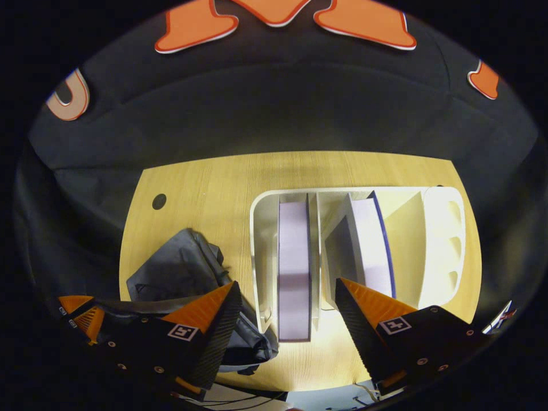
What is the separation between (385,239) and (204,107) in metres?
0.376

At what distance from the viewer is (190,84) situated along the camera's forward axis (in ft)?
0.725

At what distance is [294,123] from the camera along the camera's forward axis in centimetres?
35.9

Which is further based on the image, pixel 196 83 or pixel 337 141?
pixel 337 141

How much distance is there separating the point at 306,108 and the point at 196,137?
265 millimetres

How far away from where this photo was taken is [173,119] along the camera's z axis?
1.002 feet

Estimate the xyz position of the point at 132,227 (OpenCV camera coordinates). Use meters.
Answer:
(-0.492, 0.081, 0.486)

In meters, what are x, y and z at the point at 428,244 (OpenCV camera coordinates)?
(0.229, 0.064, 0.192)

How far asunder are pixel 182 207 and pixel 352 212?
44.9 centimetres

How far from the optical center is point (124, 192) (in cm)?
57.9

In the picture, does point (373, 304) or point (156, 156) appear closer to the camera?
point (373, 304)

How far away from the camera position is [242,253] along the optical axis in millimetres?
386

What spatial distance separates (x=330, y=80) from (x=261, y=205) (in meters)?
0.266

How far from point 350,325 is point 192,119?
1.443 feet

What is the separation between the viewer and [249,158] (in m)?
0.494

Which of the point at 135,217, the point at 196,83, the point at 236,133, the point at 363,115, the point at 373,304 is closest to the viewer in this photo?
the point at 373,304

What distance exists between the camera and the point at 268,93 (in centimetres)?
26.8

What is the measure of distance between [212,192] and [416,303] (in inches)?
21.06

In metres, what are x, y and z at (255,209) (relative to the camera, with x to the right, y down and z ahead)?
(-0.024, 0.005, 0.236)

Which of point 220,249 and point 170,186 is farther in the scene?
point 170,186

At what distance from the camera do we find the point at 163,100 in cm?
24.2

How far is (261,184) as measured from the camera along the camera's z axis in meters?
0.456

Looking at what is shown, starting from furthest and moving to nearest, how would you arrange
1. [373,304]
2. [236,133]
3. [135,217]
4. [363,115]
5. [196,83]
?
1. [135,217]
2. [236,133]
3. [363,115]
4. [196,83]
5. [373,304]
